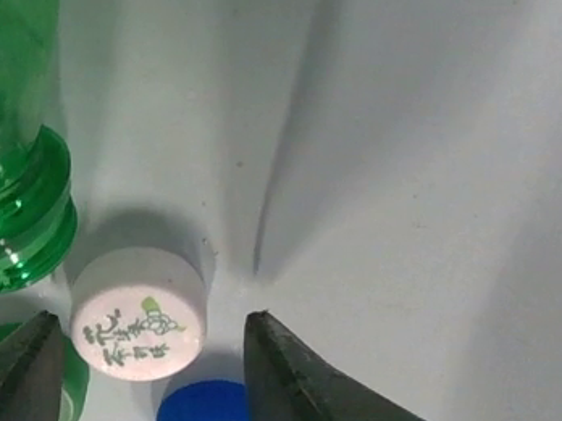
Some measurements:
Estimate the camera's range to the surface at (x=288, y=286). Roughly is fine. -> Around 158 mm.
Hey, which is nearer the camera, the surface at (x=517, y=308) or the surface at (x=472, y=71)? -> The surface at (x=472, y=71).
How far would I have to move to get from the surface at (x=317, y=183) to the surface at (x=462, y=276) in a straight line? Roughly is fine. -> Around 43 mm.
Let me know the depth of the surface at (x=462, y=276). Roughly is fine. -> Around 164 mm.
